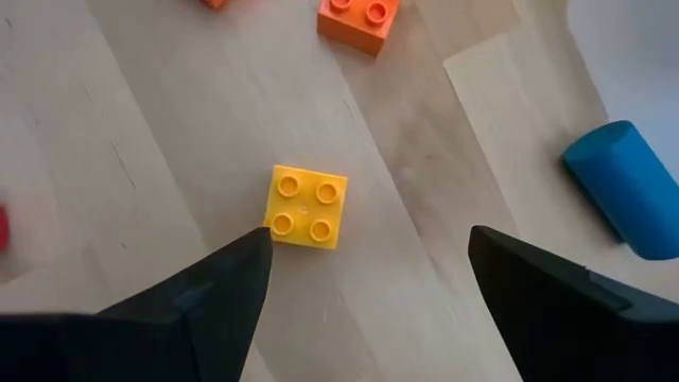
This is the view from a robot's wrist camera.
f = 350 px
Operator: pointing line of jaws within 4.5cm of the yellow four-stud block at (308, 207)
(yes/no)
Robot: yes
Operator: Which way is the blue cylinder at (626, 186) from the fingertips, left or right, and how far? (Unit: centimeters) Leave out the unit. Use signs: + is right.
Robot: 11.9
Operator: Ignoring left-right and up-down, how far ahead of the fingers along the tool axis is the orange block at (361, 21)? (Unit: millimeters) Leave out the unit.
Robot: 69
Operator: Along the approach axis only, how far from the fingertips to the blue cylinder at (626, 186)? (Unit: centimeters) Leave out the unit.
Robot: 4.9
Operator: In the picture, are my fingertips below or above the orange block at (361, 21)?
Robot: below
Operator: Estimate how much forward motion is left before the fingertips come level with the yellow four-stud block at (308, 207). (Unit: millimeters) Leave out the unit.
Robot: 38
